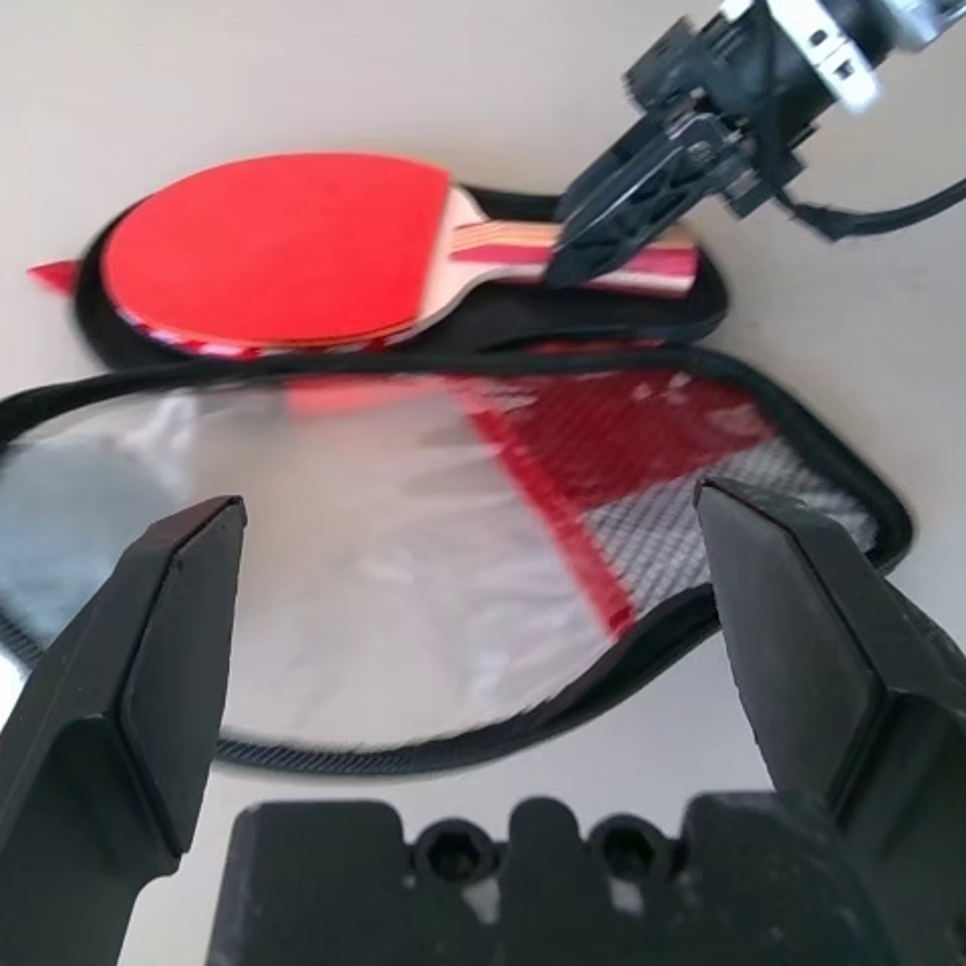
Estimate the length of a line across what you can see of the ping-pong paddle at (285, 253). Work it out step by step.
Real span ≈ 18.8 cm
Edges: (101, 265), (555, 237)
Apparent span = √((555 − 101)² + (265 − 237)²) = 455 px
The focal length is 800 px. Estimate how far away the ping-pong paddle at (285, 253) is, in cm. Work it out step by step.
Depth = focal length × real span / apparent span = 800 × 18.8 / 455 = 33.1 cm
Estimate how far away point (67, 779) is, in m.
0.07
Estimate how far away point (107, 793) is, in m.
0.08
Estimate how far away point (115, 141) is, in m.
0.43
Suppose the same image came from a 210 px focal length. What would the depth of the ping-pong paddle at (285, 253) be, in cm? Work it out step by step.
Depth = focal length × real span / apparent span = 210 × 18.8 / 455 = 8.7 cm
